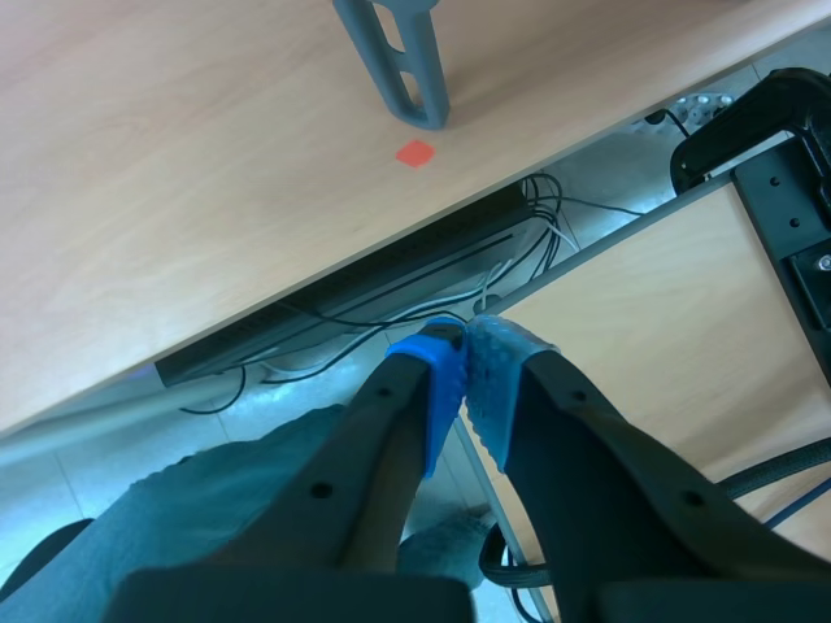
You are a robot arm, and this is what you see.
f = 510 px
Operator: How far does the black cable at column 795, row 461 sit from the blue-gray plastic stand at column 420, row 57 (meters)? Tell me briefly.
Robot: About 0.349 meters, straight-line.
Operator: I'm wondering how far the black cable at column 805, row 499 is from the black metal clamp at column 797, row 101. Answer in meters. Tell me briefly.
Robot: Best guess: 0.266 meters.
